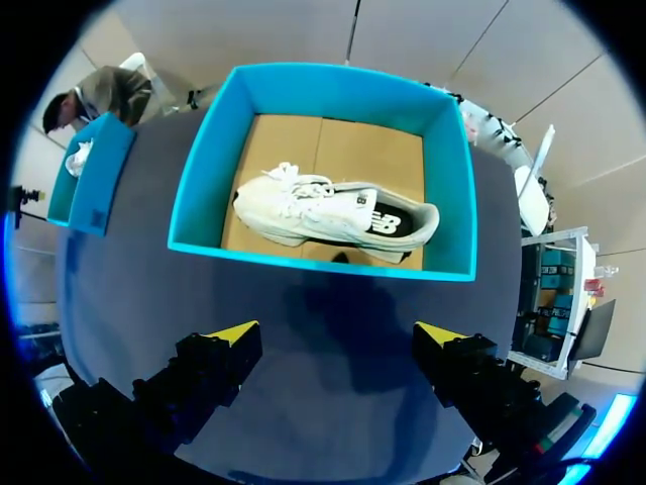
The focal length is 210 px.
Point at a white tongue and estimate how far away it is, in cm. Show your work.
Position in the image: (353, 206)
Edge pixels: (323, 199), (373, 210)
Span in the image = √((373 − 323)² + (210 − 199)²) = 51 px
True span ≈ 6.1 cm
Depth = focal length × true span ÷ span in the image = 210 × 6.1 ÷ 51 = 25.1 cm
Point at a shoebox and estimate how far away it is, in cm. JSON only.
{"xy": [333, 93], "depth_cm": 29.6}
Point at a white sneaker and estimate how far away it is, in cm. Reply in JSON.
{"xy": [290, 207], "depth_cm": 25.9}
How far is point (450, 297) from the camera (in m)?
0.361
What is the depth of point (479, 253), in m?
0.376
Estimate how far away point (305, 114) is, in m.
0.358
